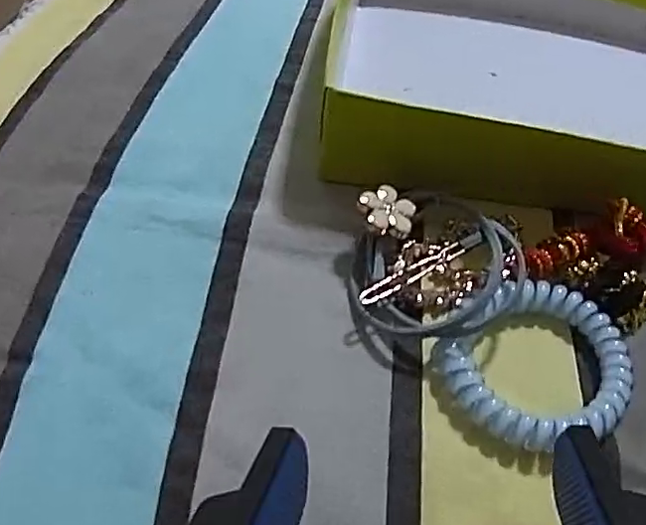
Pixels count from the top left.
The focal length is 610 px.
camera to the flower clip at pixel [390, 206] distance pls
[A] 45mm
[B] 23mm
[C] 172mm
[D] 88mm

[C]

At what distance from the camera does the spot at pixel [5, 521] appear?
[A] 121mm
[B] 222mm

[A]

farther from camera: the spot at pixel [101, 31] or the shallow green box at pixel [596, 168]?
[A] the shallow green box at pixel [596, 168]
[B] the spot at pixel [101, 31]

[B]

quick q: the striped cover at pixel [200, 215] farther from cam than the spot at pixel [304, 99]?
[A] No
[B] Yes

[A]

